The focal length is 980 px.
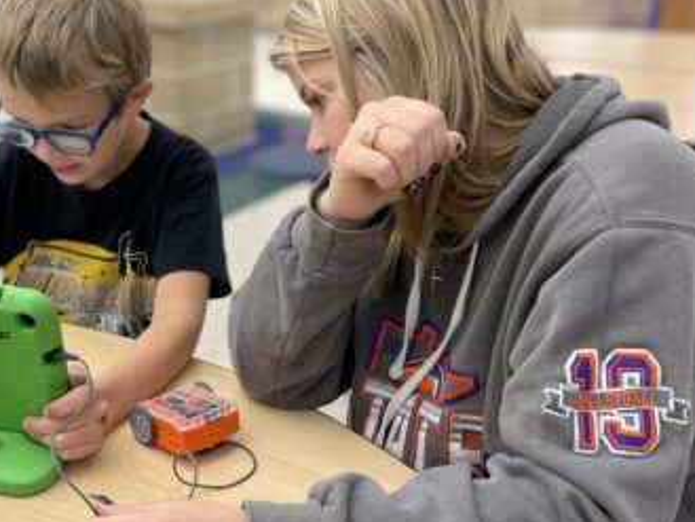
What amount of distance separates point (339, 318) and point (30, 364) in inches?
13.6

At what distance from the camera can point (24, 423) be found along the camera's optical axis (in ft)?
3.09

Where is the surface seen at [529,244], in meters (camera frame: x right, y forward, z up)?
(0.16, 0.91, 0.02)

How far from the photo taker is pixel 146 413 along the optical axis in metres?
1.00

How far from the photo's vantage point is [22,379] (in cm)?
90

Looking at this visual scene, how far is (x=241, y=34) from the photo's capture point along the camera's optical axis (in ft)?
16.1

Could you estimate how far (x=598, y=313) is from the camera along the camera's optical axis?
82 centimetres

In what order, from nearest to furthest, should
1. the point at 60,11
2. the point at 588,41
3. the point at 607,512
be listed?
the point at 607,512 → the point at 60,11 → the point at 588,41

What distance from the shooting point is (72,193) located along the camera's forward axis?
1.47 meters

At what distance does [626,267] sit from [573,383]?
103 mm

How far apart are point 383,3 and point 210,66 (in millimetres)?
3925

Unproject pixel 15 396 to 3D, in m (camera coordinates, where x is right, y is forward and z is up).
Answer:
(-0.32, 0.92, -0.13)

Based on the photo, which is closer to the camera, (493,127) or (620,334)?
(620,334)

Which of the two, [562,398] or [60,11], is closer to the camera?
[562,398]

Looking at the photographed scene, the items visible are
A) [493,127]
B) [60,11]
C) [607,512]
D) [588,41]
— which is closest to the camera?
[607,512]

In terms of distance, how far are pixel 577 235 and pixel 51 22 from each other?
30.0 inches

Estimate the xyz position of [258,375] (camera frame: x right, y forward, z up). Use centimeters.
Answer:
(-10, 109, -13)

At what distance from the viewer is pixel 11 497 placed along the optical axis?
2.96 ft

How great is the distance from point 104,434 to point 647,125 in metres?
0.61

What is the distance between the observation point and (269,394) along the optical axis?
1095mm

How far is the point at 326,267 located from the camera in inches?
39.8

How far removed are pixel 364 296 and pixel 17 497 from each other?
1.45 feet
